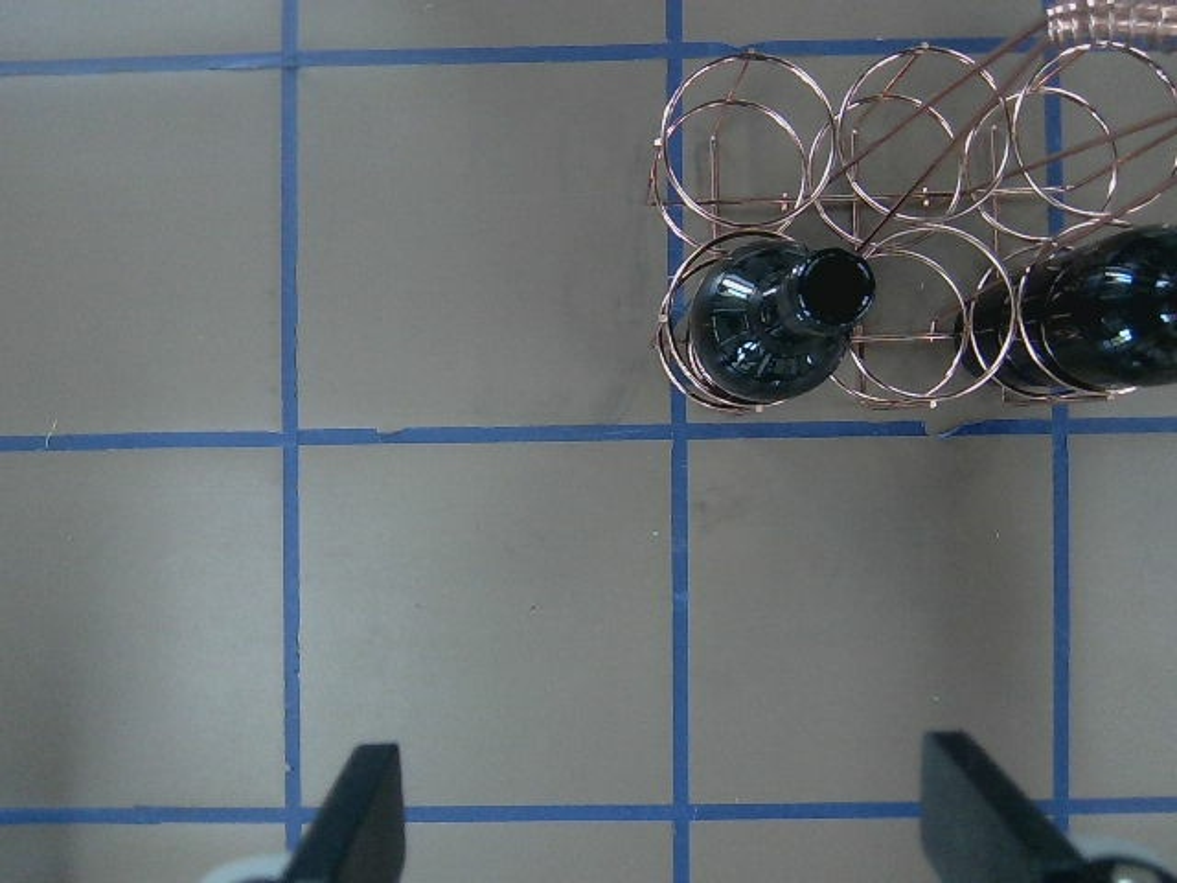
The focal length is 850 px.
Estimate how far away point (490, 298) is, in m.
0.53
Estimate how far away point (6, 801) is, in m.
0.54
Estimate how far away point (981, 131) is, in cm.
53.0
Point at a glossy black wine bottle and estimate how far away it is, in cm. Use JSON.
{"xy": [778, 304], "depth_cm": 30.2}
